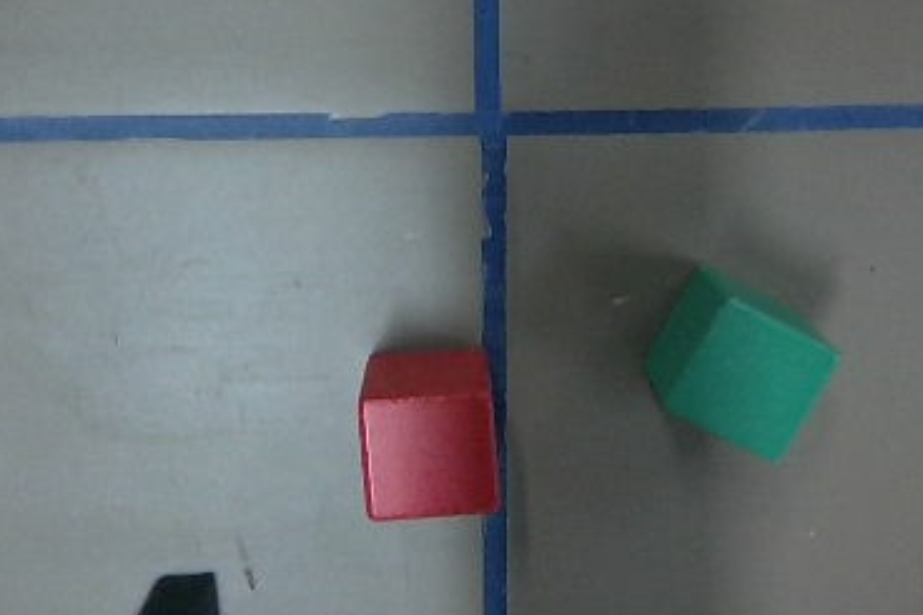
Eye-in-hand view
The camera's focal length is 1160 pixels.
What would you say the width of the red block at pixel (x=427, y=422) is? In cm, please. 4.7 cm
